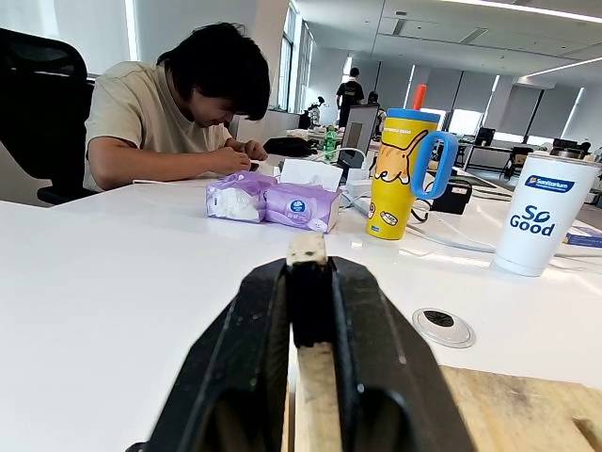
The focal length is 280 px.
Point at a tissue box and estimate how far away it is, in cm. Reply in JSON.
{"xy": [308, 207], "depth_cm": 43.1}
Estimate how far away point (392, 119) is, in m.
0.413
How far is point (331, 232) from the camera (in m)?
0.452
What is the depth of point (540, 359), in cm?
23.7
